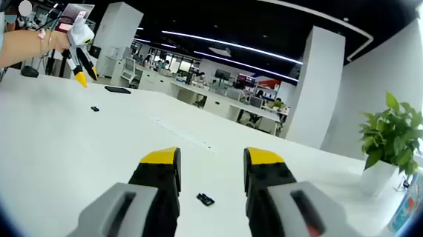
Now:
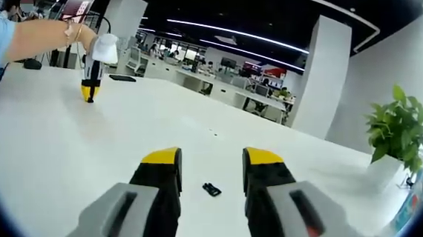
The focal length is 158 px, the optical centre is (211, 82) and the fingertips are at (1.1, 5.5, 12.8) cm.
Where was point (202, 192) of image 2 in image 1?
[197, 202]
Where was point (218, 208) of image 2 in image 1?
[213, 216]
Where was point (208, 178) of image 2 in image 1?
[202, 188]
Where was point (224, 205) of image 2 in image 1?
[218, 213]
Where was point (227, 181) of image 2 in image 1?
[222, 190]
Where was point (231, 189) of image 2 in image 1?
[226, 198]
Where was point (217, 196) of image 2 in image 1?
[211, 205]
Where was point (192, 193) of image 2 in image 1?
[188, 201]
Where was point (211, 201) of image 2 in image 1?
[206, 209]
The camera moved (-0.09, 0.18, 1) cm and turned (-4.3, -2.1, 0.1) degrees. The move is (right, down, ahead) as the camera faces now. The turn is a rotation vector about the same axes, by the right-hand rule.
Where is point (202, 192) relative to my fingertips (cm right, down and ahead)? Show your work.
Match in image 1: (197, 202)
Lens distortion: too large to triangulate
Depth ≈ 22.0 cm
Right of the camera ≈ -1.5 cm
Down from the camera ≈ 18.9 cm
From the fingertips = (right, down, depth) - fingertips = (-1.5, 18.9, 22.0) - (1.1, 5.5, 12.8) = (-2.6, 13.4, 9.2) cm
Would the fingertips close on that exact spot? no
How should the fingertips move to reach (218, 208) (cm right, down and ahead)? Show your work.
Match in image 1: (213, 216)
Lens distortion: too large to triangulate
Depth ≈ 19.0 cm
Right of the camera ≈ 1.1 cm
Down from the camera ≈ 20.0 cm
From the fingertips = (right, down, depth) - fingertips = (1.1, 20.0, 19.0) - (1.1, 5.5, 12.8) = (0.0, 14.5, 6.2) cm
Would the fingertips close on that exact spot? no
